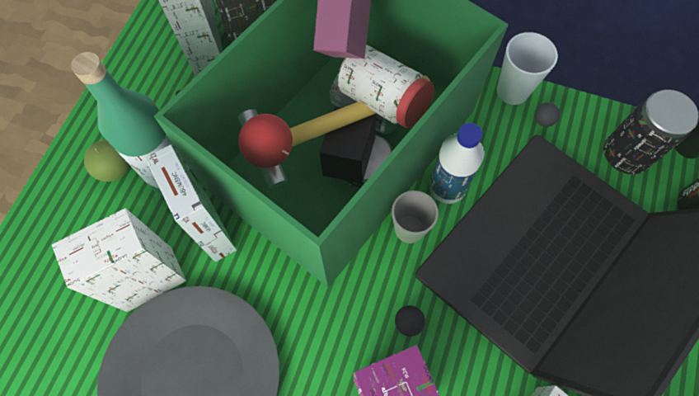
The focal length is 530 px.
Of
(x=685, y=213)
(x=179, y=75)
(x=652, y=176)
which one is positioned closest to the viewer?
(x=685, y=213)

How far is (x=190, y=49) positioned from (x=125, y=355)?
1.531ft

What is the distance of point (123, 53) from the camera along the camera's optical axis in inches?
36.91

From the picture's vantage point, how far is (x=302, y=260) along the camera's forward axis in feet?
2.418

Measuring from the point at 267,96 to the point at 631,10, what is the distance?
2.653ft

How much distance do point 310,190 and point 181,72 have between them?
1.056 feet

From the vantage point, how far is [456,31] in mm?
750

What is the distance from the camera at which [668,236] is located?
729 mm

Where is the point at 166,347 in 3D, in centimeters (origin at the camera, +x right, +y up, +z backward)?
(-25.8, -21.2, -74.9)

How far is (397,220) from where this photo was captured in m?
0.805

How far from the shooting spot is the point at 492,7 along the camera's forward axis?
48.52 inches

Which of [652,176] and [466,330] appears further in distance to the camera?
[652,176]

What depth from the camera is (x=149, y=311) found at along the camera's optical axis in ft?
2.474

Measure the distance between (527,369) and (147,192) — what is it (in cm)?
62.4

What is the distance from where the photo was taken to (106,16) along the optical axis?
6.392ft

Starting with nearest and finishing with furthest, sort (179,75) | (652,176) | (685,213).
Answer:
(685,213) < (652,176) < (179,75)

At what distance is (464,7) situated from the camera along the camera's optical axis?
0.701m

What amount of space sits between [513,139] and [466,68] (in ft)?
0.827

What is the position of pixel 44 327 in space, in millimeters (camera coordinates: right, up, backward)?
(-440, -187, -765)

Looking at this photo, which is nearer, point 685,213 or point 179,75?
point 685,213

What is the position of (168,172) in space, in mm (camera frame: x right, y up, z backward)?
(-220, 31, -644)

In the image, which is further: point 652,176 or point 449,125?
point 652,176

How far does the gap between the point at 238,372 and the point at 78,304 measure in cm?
26.1
